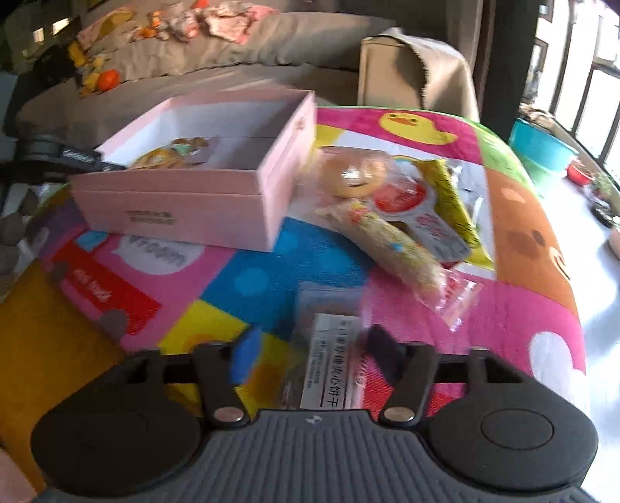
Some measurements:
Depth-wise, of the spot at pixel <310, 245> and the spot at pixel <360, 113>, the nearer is the spot at pixel <310, 245>.
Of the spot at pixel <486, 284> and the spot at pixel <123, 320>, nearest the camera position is the spot at pixel <123, 320>.
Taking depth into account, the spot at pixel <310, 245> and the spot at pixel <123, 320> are 14.8 cm apart.
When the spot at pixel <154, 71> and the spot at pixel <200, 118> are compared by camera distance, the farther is the spot at pixel <154, 71>.
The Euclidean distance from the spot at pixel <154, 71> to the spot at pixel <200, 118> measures 151.6 cm.
